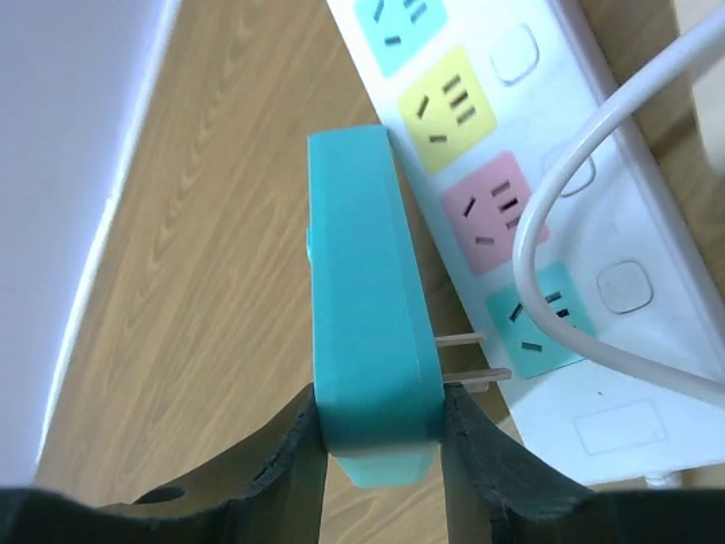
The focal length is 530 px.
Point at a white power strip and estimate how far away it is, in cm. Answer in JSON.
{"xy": [478, 86], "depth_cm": 18.4}
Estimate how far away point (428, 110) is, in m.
0.198
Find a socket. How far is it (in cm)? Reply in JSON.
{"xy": [446, 110], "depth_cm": 19.4}
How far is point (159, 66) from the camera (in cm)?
34.7
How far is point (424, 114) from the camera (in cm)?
20.0
